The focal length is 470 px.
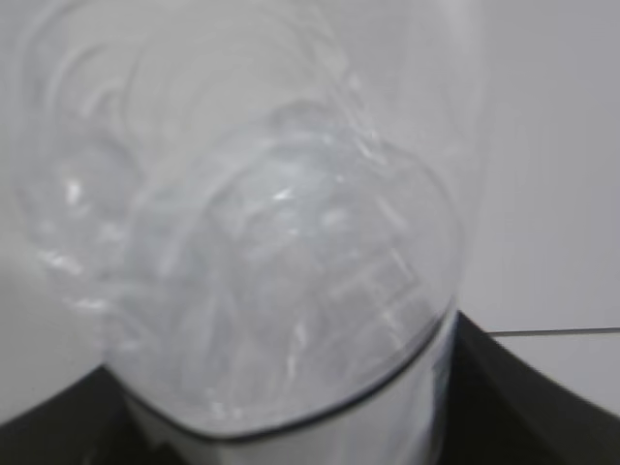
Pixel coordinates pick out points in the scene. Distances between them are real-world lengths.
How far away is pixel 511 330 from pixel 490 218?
0.273 ft

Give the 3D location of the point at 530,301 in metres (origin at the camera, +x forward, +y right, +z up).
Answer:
(0.342, 0.156, -0.062)

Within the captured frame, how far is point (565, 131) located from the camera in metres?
0.329

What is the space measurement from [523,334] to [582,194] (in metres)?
0.107

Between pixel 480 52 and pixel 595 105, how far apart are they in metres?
0.087

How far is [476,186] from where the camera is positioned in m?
0.353

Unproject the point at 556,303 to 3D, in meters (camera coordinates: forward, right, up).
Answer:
(0.334, 0.170, -0.062)

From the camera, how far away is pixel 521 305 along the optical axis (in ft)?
1.132

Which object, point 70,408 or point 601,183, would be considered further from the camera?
point 601,183

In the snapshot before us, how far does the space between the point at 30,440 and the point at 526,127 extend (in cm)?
35.0

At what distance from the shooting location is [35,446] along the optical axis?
0.063m

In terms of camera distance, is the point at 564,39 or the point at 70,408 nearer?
the point at 70,408

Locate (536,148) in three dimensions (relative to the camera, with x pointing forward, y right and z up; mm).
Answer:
(339, 159, 47)

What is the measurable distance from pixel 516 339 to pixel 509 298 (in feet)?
0.098

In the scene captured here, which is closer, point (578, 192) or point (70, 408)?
point (70, 408)

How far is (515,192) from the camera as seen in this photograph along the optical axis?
0.347m

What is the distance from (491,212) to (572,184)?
5.6 centimetres

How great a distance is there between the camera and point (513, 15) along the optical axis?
34.5 cm

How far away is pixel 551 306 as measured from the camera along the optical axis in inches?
13.19

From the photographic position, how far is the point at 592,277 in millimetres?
322

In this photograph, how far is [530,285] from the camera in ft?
1.123
